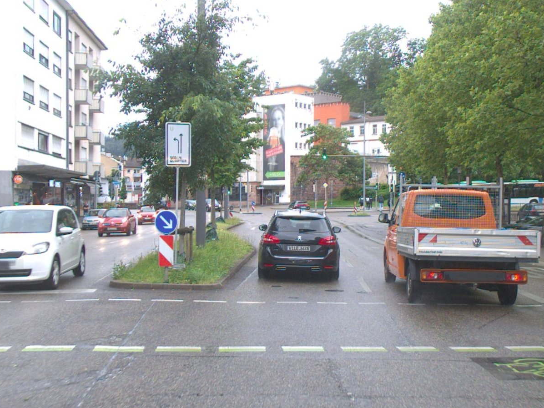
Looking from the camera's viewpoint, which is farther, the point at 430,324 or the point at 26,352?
the point at 430,324

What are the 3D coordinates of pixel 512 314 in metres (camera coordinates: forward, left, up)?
(11.23, -3.72, -1.64)

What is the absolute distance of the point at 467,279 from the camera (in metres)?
10.8

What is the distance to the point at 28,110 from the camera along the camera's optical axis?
158 feet

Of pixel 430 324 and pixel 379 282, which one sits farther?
pixel 379 282

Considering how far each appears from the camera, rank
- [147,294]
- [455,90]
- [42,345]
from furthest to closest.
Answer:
[455,90], [147,294], [42,345]

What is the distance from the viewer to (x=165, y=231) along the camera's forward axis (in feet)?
45.1

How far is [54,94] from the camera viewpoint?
2149 inches

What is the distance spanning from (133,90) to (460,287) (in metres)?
8.02

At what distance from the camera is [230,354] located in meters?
7.82

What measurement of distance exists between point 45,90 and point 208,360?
4845 centimetres

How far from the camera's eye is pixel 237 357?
26.2 feet

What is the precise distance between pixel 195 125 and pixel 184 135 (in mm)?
919

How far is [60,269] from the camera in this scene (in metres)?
13.9

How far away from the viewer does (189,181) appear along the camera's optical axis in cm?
1659

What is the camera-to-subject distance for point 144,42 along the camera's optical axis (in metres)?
15.8

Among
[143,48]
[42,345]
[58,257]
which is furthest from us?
[143,48]

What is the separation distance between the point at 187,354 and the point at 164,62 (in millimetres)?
9258

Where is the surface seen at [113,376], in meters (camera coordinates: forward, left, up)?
(6.85, 1.47, -1.53)

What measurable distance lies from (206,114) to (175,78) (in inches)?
69.1

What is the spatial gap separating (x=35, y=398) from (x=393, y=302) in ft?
25.0

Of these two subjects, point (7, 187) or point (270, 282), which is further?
point (7, 187)

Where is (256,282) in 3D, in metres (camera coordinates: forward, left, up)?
(15.37, 0.33, -1.56)
